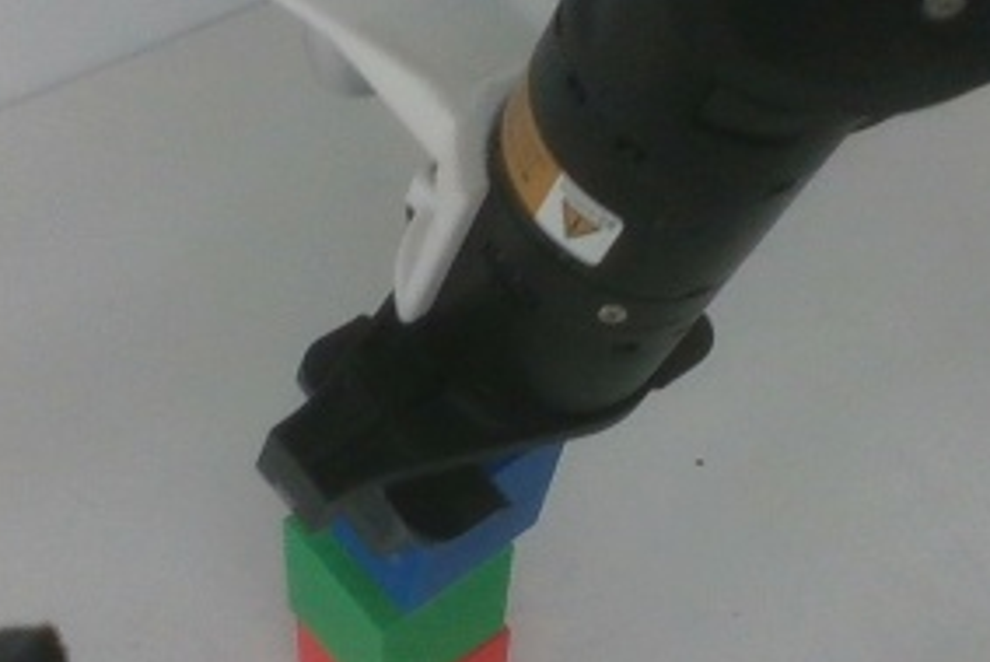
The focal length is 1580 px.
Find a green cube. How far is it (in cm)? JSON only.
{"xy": [390, 646], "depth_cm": 46.3}
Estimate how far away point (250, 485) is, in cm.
62.3
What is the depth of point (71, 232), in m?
0.710
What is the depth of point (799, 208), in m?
0.751
